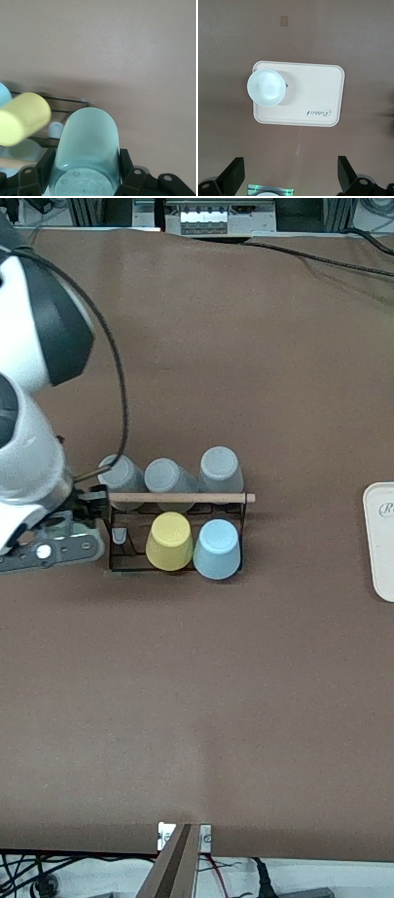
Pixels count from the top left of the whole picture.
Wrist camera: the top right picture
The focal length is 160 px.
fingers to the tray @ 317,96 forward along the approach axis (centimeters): 39
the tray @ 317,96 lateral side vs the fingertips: right
